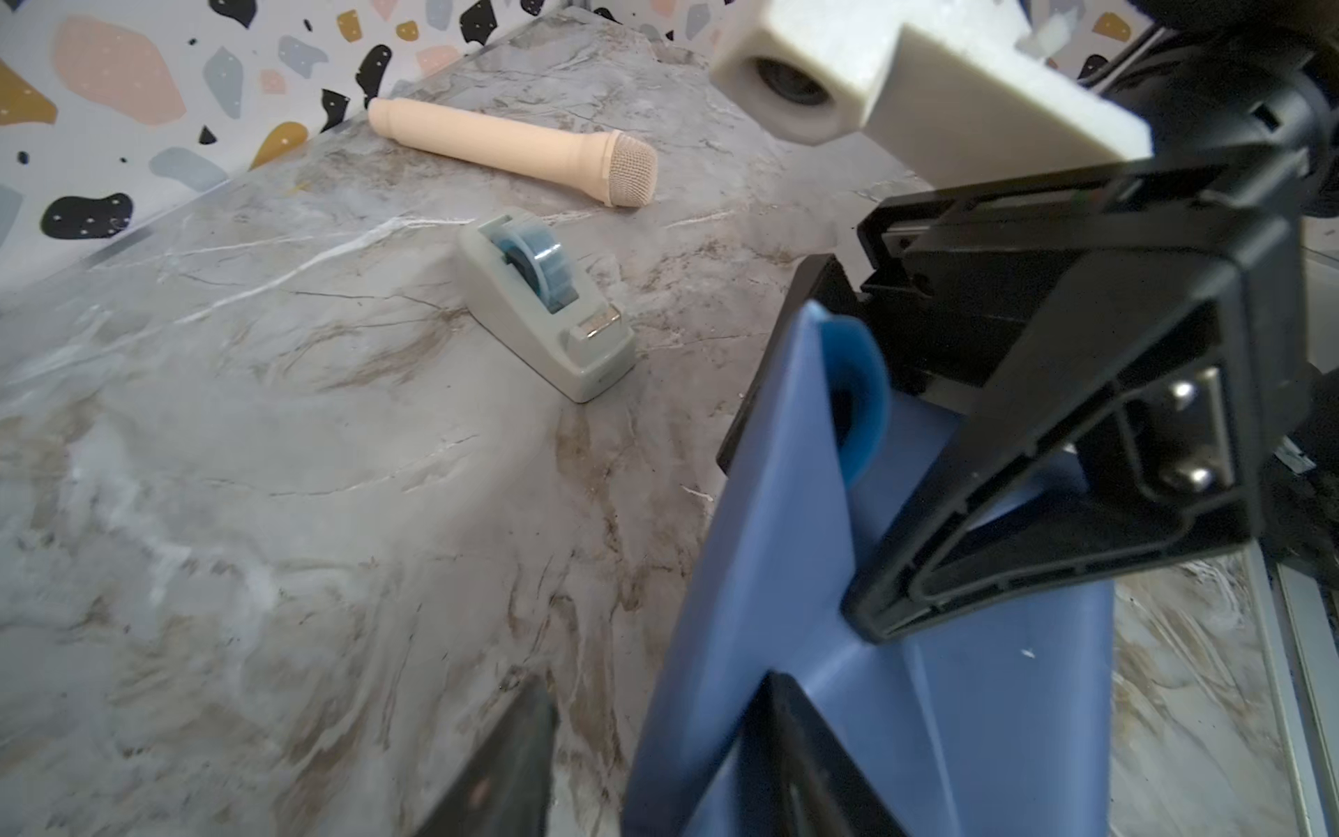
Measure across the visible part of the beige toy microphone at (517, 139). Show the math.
Physical size ~ 23.0 cm
Edge pixels: (379, 98), (655, 181)
Apparent size = sqrt((655 - 379)**2 + (181 - 98)**2) = 288 px
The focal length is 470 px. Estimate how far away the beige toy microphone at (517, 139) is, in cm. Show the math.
Distance from the camera = focal length * physical size / apparent size = 470 * 23.0 / 288 = 37.5 cm
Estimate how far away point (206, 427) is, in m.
0.25
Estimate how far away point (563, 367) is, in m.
0.27
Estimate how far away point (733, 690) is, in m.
0.08
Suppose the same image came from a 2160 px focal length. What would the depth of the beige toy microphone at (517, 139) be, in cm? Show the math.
Distance from the camera = focal length * physical size / apparent size = 2160 * 23.0 / 288 = 172.5 cm
